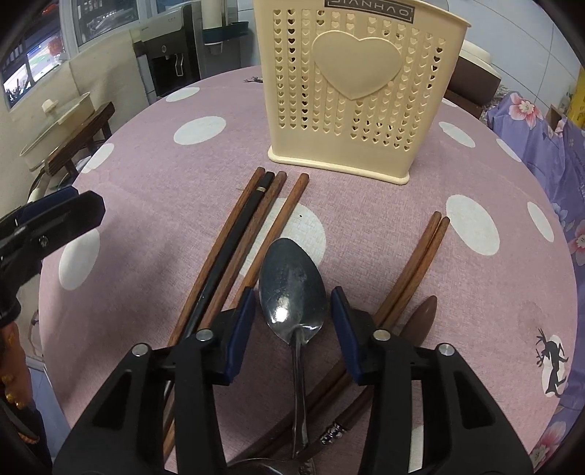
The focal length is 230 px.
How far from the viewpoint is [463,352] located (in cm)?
10.0

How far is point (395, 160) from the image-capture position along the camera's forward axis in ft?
0.543

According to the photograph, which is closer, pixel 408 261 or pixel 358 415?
pixel 358 415

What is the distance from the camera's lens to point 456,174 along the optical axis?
196mm

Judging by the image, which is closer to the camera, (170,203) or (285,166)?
(170,203)

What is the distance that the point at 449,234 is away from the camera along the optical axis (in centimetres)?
15.2

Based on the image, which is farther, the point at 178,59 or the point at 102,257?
the point at 178,59

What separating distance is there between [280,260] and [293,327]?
3.5 centimetres

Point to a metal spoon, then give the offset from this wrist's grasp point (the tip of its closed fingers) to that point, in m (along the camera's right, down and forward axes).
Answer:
[293, 289], offset (-0.001, -0.010, -0.021)

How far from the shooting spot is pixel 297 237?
0.151 meters

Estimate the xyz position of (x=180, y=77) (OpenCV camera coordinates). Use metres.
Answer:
(-0.450, -0.637, 0.651)

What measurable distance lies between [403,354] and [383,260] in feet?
0.276

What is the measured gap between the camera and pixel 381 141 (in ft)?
0.507

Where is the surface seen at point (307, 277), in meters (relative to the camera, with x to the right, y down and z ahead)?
(0.007, 0.021, 0.112)

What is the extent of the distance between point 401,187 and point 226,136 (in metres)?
0.188

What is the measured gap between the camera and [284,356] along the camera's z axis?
0.356 ft

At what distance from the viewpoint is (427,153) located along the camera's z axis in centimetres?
21.3

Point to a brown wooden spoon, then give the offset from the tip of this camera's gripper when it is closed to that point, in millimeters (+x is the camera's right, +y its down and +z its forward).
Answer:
(424, 318), offset (74, 11, -23)
